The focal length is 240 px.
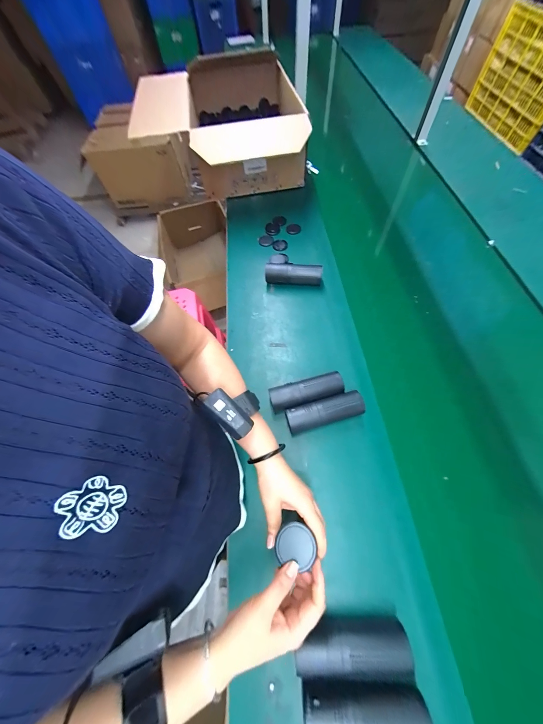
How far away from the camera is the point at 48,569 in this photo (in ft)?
0.447

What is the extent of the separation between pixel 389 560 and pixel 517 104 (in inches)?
99.29

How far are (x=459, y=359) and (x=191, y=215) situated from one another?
5.846 ft

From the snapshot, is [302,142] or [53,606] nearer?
[53,606]

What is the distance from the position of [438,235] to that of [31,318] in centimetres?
131.1

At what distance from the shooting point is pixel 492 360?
2.465 ft

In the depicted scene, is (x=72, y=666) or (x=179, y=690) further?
(x=179, y=690)

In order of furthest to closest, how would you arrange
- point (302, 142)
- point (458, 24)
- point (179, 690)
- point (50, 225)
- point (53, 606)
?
point (458, 24), point (302, 142), point (179, 690), point (50, 225), point (53, 606)

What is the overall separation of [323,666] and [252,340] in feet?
1.947

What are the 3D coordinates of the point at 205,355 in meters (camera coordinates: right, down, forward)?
(-0.094, -0.009, 0.348)

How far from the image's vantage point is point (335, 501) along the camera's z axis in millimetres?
467

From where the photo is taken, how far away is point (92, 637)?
0.144m

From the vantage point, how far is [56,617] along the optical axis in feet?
0.440

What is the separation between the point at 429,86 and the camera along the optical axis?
133.5 centimetres

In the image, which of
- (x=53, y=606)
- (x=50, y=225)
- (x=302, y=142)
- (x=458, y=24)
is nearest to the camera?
(x=53, y=606)

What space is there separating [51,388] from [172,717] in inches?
13.27

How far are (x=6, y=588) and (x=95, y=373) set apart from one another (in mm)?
117

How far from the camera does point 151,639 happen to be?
25.1cm

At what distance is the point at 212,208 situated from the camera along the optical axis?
1.627 m

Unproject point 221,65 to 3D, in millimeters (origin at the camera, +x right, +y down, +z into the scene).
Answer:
(-222, -1323, 1080)

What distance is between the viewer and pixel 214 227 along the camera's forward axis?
1.690 metres

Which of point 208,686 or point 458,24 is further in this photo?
point 458,24

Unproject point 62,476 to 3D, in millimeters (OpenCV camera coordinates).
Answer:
(-124, 68, 144)
